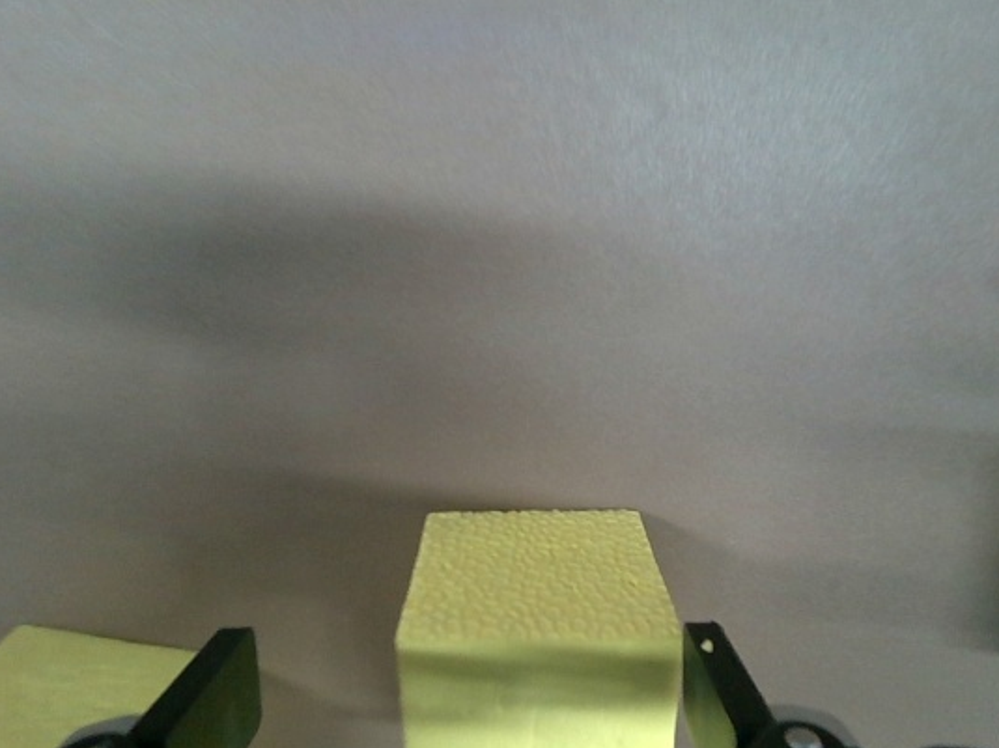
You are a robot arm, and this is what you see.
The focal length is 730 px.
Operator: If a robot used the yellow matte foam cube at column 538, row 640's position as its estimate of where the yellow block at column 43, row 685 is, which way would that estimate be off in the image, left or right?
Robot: right
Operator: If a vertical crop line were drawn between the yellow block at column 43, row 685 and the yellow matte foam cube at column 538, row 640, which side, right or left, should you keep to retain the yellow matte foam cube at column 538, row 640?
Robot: right
